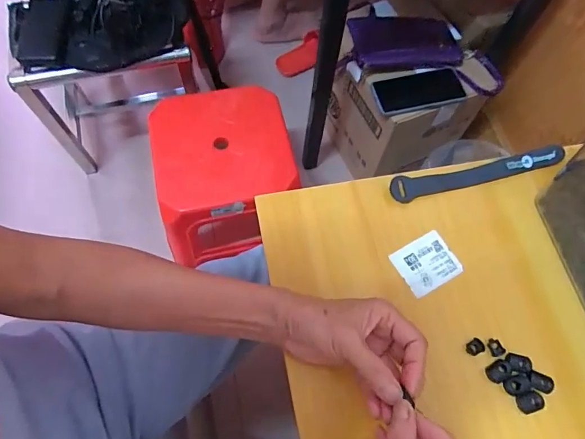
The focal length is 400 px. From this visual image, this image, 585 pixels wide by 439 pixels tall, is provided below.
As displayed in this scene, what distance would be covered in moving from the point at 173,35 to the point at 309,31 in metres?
0.533

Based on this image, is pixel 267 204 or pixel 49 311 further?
pixel 267 204

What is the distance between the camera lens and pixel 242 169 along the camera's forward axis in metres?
0.708

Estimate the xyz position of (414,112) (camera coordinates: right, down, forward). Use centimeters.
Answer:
(22.6, -19.7, 73.9)

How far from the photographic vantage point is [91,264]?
323 mm

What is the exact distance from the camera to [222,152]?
2.352 feet

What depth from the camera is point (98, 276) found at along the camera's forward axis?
0.322 m

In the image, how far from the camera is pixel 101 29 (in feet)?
2.294

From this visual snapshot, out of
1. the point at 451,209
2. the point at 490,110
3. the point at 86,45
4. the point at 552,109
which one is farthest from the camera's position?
the point at 490,110

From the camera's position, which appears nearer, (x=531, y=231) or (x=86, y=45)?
(x=531, y=231)

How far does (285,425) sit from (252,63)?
97.4 centimetres

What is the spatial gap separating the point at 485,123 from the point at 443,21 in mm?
263

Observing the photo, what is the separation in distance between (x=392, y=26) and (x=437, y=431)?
73.6 cm

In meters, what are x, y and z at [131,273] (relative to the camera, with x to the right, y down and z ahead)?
(-0.131, 0.044, 0.325)

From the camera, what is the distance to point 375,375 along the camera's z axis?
0.948 ft

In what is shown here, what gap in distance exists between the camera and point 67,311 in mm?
331

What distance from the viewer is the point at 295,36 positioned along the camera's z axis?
3.860ft

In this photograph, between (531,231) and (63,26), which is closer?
(531,231)

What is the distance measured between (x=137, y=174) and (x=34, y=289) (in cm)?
73.2

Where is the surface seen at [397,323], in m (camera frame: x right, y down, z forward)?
(0.082, 0.082, 0.314)

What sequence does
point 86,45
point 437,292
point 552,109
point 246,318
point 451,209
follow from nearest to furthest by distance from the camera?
point 246,318 → point 437,292 → point 451,209 → point 86,45 → point 552,109

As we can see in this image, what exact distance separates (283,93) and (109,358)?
92.4cm

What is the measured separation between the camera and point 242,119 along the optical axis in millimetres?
746
